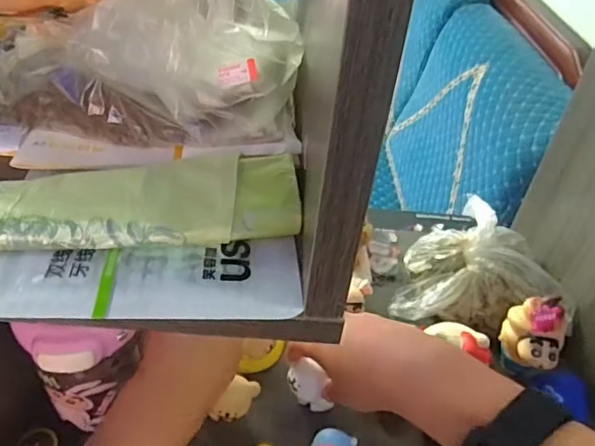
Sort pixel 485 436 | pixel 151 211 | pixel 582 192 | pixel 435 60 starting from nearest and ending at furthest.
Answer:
1. pixel 151 211
2. pixel 485 436
3. pixel 582 192
4. pixel 435 60

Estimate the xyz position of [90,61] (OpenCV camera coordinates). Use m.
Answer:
(-0.101, -0.079, 0.239)

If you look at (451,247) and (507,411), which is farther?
(451,247)

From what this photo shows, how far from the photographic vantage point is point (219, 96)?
0.773 ft

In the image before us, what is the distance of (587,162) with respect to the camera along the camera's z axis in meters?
0.514

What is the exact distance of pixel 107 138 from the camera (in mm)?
255

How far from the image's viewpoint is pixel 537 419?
29.4cm

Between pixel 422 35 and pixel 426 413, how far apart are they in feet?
5.320

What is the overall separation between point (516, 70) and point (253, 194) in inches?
47.02

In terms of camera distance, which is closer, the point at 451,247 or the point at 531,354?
the point at 531,354

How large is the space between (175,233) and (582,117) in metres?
0.465

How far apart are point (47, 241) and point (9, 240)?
1.5cm

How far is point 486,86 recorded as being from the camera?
126.6 cm

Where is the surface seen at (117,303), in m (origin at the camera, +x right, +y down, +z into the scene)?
(-0.069, 0.030, 0.193)

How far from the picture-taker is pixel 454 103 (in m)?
1.402

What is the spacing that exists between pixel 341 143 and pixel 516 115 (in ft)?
3.650

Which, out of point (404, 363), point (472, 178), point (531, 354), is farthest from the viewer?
point (472, 178)

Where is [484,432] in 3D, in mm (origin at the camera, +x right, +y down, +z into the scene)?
(99, 111, 297)

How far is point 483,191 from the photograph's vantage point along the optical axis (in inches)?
45.78

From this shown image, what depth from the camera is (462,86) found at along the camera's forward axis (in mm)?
1363

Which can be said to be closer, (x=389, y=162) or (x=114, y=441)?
(x=114, y=441)

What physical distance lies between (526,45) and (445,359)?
1.233 metres

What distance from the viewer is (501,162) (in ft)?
3.656
